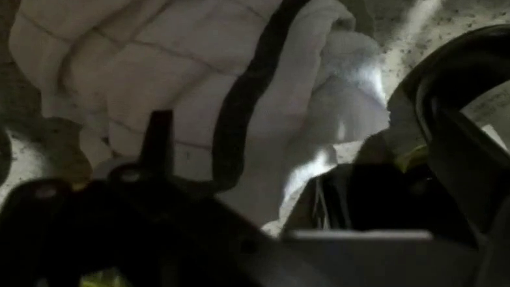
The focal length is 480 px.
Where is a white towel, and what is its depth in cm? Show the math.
Location: (232, 48)
Edge pixels: (10, 42), (379, 130)
Apparent span = √((379 - 10)² + (130 - 42)²) = 379 px
Actual span ≈ 16.3 cm
Depth = focal length × actual span / apparent span = 480 × 16.3 / 379 = 20.6 cm
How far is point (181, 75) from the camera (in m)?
0.193
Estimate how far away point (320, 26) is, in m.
0.210
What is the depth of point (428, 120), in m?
0.261
